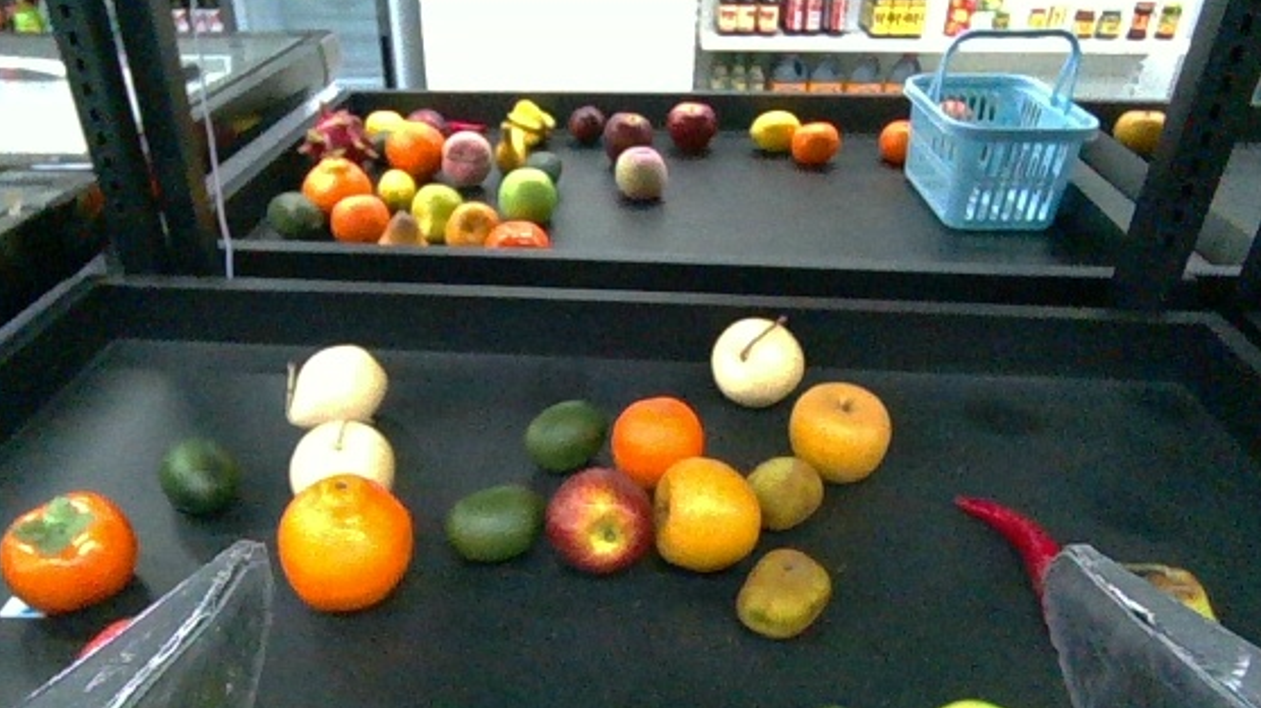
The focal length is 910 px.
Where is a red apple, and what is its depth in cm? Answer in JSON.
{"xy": [598, 521], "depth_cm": 66.0}
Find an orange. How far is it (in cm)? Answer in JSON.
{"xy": [657, 439], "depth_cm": 73.8}
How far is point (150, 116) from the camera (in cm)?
94.2
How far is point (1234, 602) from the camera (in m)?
0.665
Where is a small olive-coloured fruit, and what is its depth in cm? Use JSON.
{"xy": [782, 487], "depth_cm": 72.9}
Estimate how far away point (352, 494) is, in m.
0.640
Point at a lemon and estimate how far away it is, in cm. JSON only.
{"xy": [773, 132], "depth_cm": 162.1}
